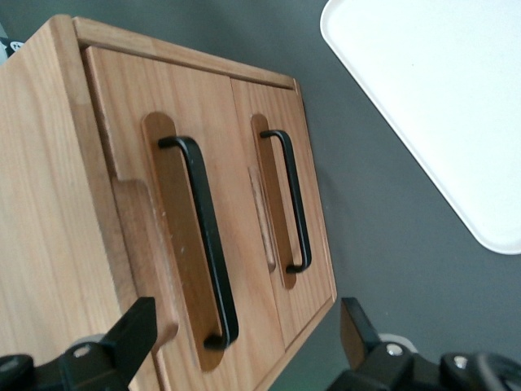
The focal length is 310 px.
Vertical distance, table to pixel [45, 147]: 33.8 cm
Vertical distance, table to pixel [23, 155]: 33.9 cm
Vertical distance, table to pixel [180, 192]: 27.4 cm
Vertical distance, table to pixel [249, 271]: 20.4 cm
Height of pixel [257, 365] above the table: 22.3 cm
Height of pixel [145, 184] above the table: 29.8 cm
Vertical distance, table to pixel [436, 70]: 0.0 cm
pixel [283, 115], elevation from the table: 6.4 cm
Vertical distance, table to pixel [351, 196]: 0.0 cm
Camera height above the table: 43.9 cm
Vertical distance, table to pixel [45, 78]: 33.7 cm
